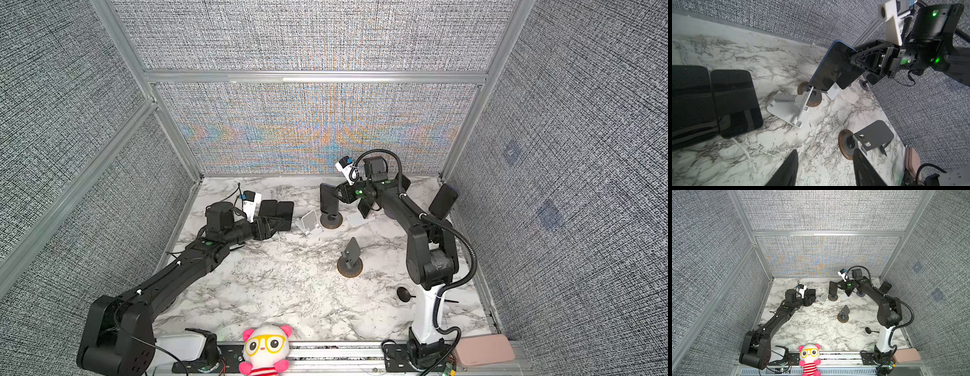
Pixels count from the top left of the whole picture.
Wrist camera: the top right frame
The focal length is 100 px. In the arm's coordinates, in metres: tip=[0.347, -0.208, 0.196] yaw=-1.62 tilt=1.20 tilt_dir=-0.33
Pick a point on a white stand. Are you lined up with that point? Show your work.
White stand: pixel (787, 110)
Going straight down, the gripper lands at: (773, 169)
Error right in the picture ≈ 0.003 m
Error up in the picture ≈ 0.125 m
Picture right, in the arm's axes = (cos(yaw), sin(yaw)) = (cos(-1.62), sin(-1.62)) = (-0.049, -0.999)
Picture up, in the arm's axes = (-sin(yaw), cos(yaw)) = (0.999, -0.049)
Move = error right * picture right + error up * picture up = 0.003 * (-0.049, -0.999) + 0.125 * (0.999, -0.049) = (0.125, -0.009) m
Goal = tip + move = (0.347, -0.208) + (0.125, -0.009) = (0.472, -0.217) m
Distance to move = sqrt(0.125^2 + (-0.009)^2) = 0.125 m
Lined up (within 0.02 m)? 0.125 >= 0.02, so no
